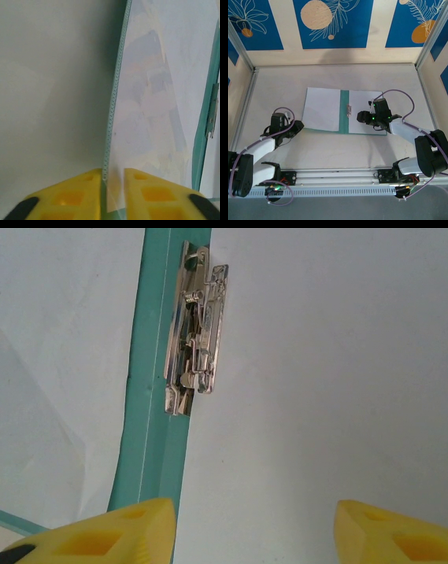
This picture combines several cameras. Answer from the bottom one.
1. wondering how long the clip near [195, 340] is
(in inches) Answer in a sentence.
Based on the photo, the length of the clip near [195, 340] is estimated at 3.8 inches.
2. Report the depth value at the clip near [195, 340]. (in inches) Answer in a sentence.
The distance between the camera and the clip near [195, 340] comes out to 6.9 inches.
